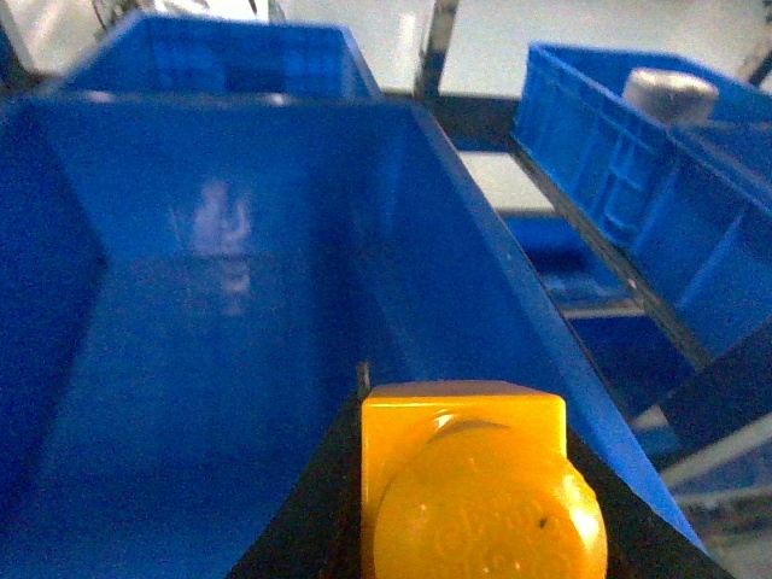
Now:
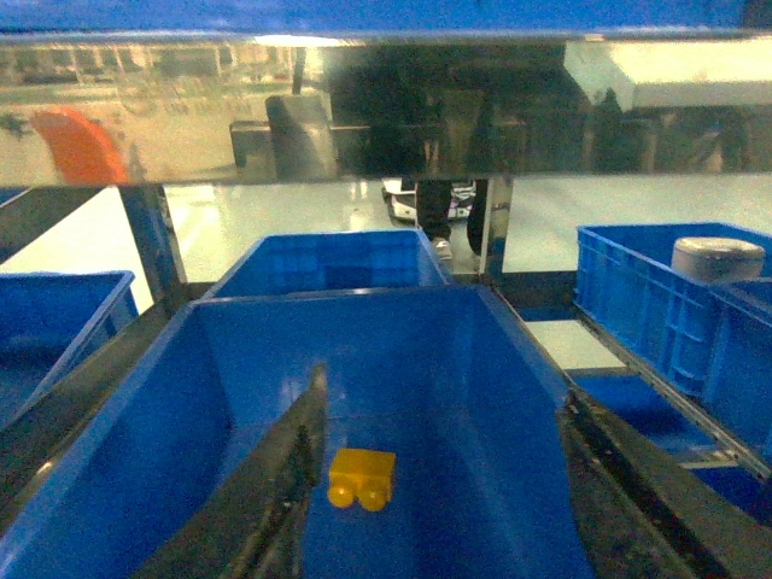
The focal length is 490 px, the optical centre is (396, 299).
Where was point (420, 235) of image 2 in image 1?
[345, 36]
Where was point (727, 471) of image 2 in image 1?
[633, 320]
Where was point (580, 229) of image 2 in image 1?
[533, 47]
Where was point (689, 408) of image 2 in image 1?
[610, 256]
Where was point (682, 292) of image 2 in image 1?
[634, 132]
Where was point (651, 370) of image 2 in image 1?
[581, 216]
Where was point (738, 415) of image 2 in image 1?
[660, 268]
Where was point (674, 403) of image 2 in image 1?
[596, 250]
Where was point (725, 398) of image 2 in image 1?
[651, 250]
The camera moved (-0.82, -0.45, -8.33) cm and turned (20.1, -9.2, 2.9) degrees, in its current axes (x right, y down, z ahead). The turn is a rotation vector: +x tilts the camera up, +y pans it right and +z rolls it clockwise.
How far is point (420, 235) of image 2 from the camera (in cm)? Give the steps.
Match in image 1: (345, 36)
Lens distortion: small
Without the rotation = (345, 36) rotated by (-20.1, 9.2, -2.9) degrees = (418, 231)
Parallax in y = 231 - 235 = -4 px, too small to triangulate
Depth ≈ 97.3 cm
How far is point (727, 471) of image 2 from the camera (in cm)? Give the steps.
Match in image 1: (633, 320)
Lens distortion: small
Without the rotation = (633, 320) rotated by (-20.1, 9.2, -2.9) degrees = (771, 498)
Parallax in x = 771 - 727 = 44 px
Pixels from centre = 771 - 396 = 375 px
Depth = (focal length · move right - pixels from centre · move ahead) / parallax = (490 · (-0.82) - 375 · (-8.33)) / 44 = (-401.8 - (-3123.75)) / 44 = 2721.95 / 44 = 61.9 cm
